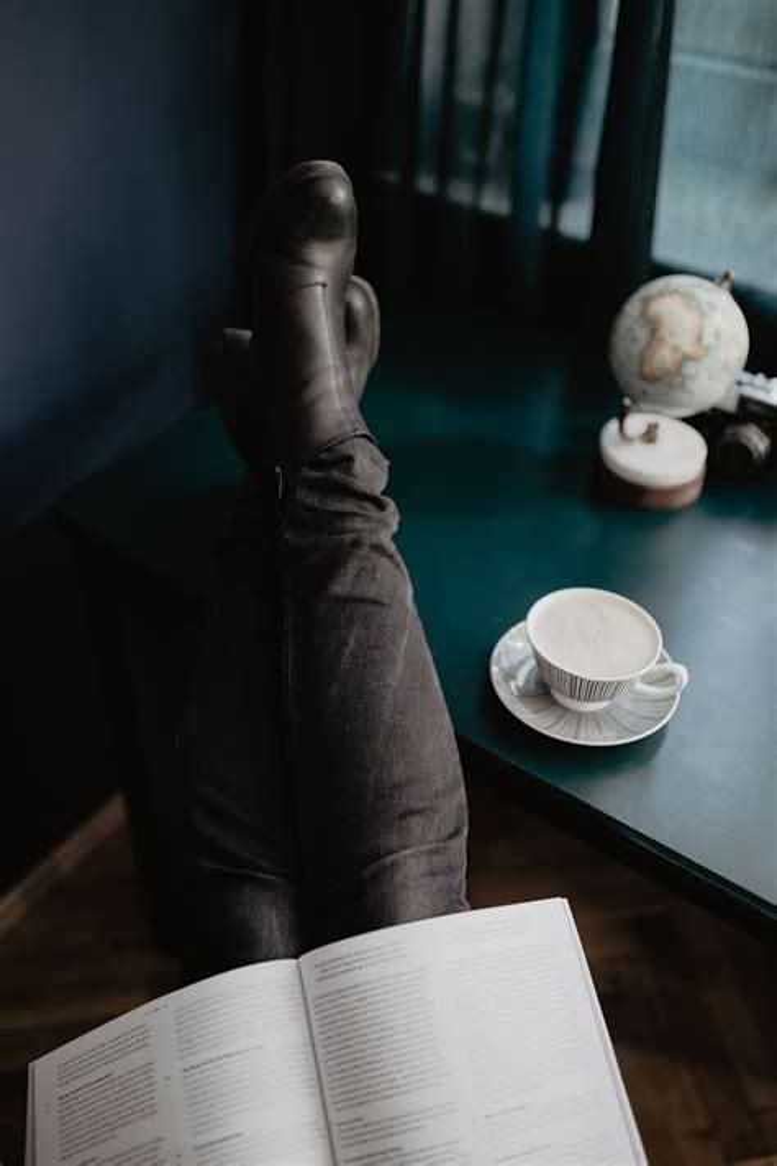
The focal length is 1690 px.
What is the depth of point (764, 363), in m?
1.630
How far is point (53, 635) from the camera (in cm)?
169.7
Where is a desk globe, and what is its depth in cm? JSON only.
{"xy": [669, 386], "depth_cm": 142.1}
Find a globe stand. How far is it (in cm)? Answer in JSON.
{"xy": [651, 461], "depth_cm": 145.7}
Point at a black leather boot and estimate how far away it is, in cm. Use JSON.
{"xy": [304, 310], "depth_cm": 138.6}
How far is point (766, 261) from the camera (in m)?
1.595
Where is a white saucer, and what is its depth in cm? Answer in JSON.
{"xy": [566, 720], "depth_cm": 127.1}
